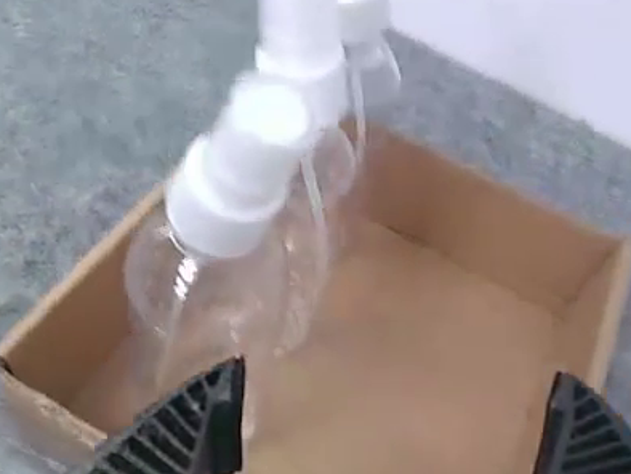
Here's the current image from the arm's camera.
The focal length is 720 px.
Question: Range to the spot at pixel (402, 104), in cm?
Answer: 37.1 cm.

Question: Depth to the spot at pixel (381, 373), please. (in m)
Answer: 0.271 m.

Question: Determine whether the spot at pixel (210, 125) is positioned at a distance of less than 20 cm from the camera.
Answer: No.

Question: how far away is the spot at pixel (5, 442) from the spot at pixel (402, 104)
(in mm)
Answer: 239 mm.

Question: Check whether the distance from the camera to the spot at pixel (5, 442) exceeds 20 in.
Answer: No.

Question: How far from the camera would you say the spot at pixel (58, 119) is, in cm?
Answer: 32.3 cm.

